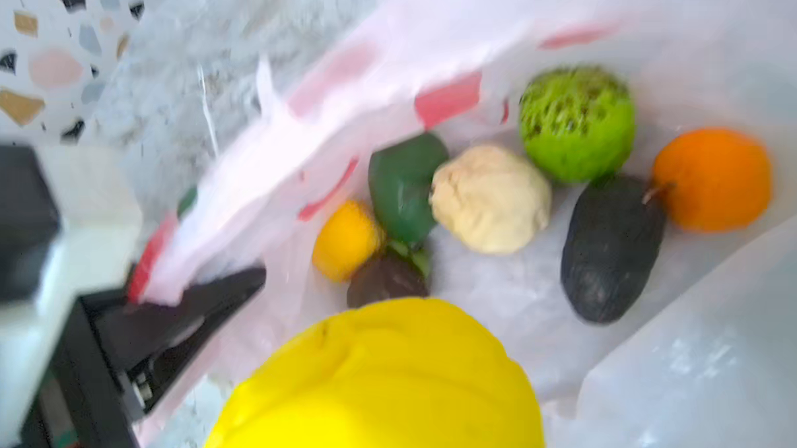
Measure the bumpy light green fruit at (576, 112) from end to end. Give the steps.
True size ≈ 7.0 cm
Endpoints: (573, 67), (581, 181)
Apparent size = √((581 − 573)² + (181 − 67)²) = 114 px
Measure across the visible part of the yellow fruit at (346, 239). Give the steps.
True size ≈ 5.7 cm
Endpoints: (317, 268), (371, 216)
Apparent size = √((371 − 317)² + (268 − 216)²) = 75 px
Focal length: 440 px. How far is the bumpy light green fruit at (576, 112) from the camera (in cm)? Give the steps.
Depth = focal length × true size ÷ apparent size = 440 × 7.0 ÷ 114 = 27.0 cm
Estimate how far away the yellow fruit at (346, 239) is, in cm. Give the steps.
Depth = focal length × true size ÷ apparent size = 440 × 5.7 ÷ 75 = 33.4 cm
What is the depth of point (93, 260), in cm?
11.7
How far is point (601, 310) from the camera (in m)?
0.27
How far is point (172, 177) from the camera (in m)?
0.50
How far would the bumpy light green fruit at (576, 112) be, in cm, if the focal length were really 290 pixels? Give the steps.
Depth = focal length × true size ÷ apparent size = 290 × 7.0 ÷ 114 = 17.8 cm
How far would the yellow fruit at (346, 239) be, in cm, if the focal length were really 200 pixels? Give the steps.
Depth = focal length × true size ÷ apparent size = 200 × 5.7 ÷ 75 = 15.2 cm
